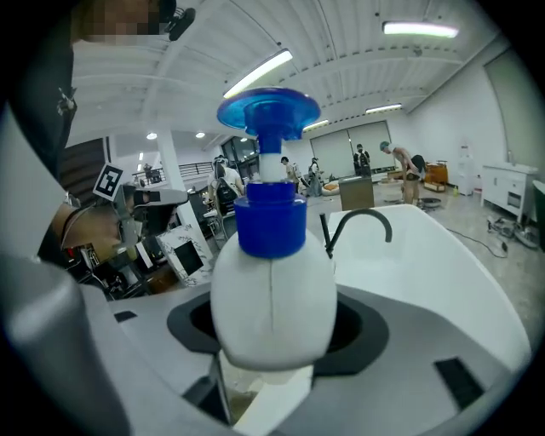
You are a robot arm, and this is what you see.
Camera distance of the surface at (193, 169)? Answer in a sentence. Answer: I'd say 24.8 feet.
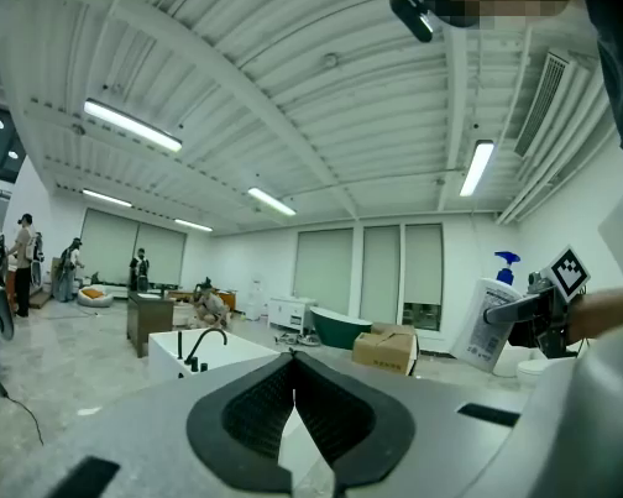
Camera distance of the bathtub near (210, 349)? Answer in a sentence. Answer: I'd say 4.7 feet.
